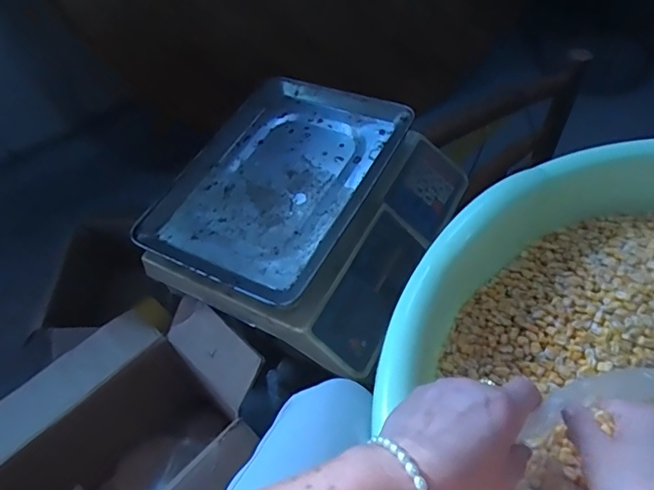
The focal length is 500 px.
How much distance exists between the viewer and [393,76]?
4.080 feet

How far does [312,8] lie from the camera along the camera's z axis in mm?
1060

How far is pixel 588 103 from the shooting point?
1408mm

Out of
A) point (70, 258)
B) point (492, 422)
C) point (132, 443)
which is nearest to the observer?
point (492, 422)

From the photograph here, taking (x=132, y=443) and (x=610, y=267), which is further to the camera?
(x=132, y=443)

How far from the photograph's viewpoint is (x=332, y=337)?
22.16 inches

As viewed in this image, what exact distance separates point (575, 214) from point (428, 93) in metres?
0.892

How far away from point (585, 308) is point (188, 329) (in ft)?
1.588

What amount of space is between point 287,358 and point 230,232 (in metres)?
0.425

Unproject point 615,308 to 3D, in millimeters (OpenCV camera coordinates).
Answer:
(255, 56, 441)

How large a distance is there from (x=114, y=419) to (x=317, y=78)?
81.6 centimetres

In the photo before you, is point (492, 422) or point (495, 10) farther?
point (495, 10)

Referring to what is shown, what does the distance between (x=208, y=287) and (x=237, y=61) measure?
1030mm

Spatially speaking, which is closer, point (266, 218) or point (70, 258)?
point (266, 218)

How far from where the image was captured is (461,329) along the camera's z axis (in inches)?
17.82

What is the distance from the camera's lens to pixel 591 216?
0.515 metres

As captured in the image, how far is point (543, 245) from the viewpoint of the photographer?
50.3 centimetres

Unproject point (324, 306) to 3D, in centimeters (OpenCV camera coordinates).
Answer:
(-0.3, 6.9, 55.9)

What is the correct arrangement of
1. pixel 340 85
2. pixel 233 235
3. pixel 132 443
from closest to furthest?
pixel 233 235 → pixel 132 443 → pixel 340 85

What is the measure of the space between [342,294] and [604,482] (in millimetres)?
329

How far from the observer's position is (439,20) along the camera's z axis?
48.85 inches

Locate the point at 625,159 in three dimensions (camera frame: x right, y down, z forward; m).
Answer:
(0.289, -0.083, 0.485)

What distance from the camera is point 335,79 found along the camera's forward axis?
1176mm
